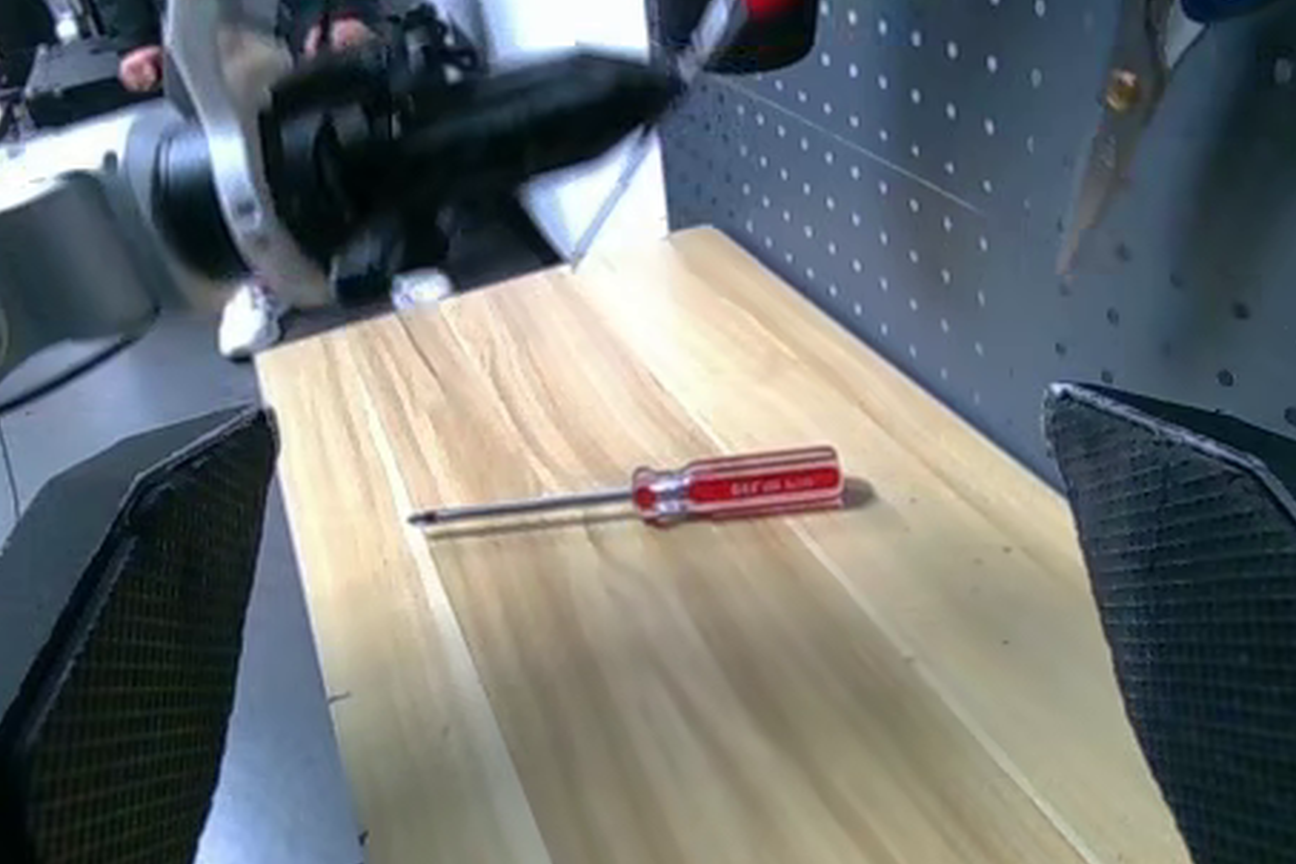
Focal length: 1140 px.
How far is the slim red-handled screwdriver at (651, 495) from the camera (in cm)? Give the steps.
True size ≈ 18.3 cm
Endpoints: (410, 522), (842, 475)
Apparent size = sqrt((842 - 410)^2 + (522 - 475)^2) = 435 px
Depth = focal length * true size / apparent size = 1140 * 18.3 / 435 = 48.0 cm
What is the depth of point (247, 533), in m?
0.091
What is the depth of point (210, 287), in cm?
31.5
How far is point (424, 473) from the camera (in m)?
0.530
